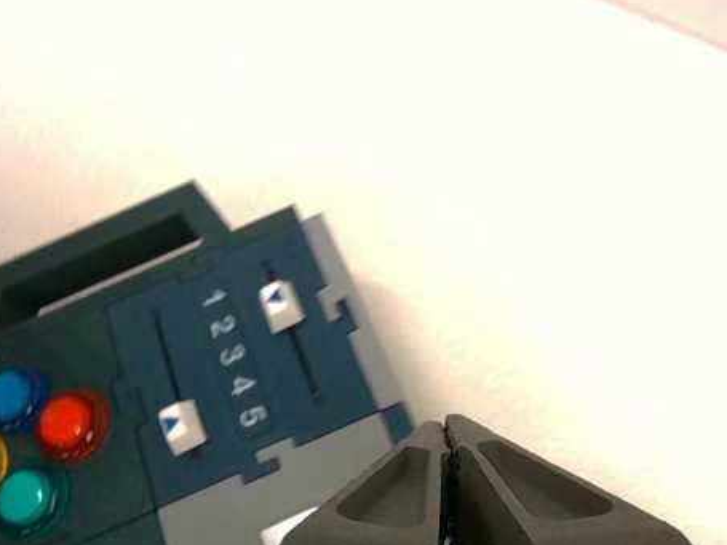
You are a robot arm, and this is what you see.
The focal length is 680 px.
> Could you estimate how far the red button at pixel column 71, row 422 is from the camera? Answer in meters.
About 0.284 meters
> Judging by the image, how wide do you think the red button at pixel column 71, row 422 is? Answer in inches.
About 1.1 inches
